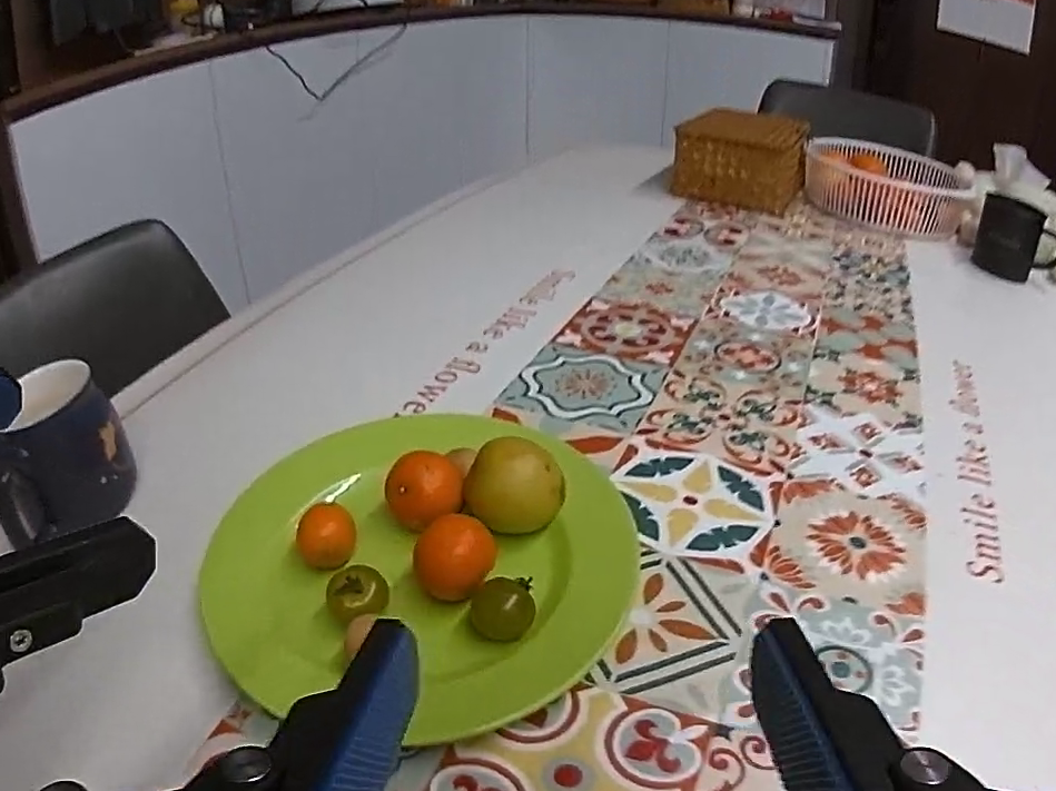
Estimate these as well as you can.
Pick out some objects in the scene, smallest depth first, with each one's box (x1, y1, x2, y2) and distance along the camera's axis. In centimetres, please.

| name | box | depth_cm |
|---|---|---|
| green tomato | [325, 564, 389, 624] | 28.5 |
| green tomato | [470, 577, 536, 643] | 28.7 |
| green plate | [199, 415, 639, 745] | 28.9 |
| orange fruit | [413, 514, 497, 602] | 29.6 |
| orange fruit | [295, 502, 357, 570] | 31.4 |
| green pear | [464, 435, 566, 535] | 32.7 |
| orange fruit | [384, 451, 463, 532] | 33.1 |
| white plastic basket | [806, 138, 974, 238] | 75.1 |
| woven basket | [671, 108, 809, 214] | 79.5 |
| black chair | [758, 79, 937, 157] | 116.2 |

